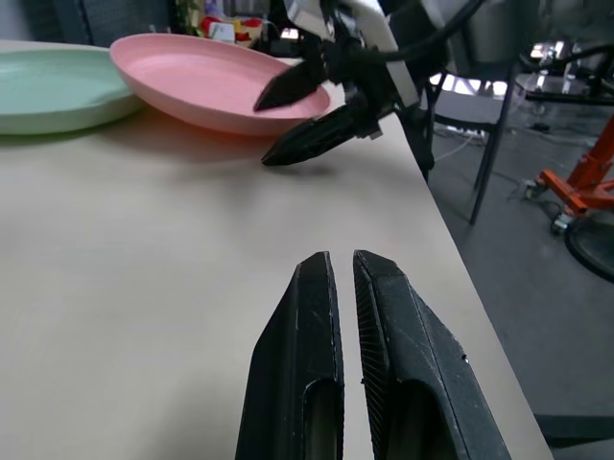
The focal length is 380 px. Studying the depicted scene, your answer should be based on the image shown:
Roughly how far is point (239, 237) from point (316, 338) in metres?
0.16

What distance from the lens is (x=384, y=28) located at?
21.0 centimetres

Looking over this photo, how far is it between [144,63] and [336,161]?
0.21m

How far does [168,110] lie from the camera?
0.914 ft

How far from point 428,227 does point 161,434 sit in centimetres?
18.4

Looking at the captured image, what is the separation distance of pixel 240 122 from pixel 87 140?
0.411ft

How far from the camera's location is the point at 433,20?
23.2cm

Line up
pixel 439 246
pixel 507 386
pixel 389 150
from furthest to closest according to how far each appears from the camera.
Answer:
pixel 389 150 > pixel 439 246 > pixel 507 386

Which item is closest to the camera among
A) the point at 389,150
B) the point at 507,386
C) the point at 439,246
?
the point at 507,386

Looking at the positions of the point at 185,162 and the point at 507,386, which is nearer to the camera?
the point at 507,386

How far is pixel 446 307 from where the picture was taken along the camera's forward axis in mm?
190

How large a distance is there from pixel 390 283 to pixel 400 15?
225 mm

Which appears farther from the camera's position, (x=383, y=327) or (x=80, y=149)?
(x=80, y=149)

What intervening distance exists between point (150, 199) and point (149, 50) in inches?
7.84

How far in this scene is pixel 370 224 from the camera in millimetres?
237

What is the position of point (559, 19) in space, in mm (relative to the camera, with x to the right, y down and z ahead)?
(152, -128, 224)

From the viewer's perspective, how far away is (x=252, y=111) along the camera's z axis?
345 mm

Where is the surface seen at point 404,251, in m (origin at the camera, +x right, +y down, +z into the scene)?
(0.057, 0.011, 0.220)

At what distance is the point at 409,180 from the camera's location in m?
0.28

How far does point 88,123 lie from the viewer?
0.29m

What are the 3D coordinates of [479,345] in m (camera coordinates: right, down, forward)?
(0.079, 0.052, 0.172)

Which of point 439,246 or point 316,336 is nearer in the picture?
point 316,336

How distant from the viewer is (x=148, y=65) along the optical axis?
0.35 meters
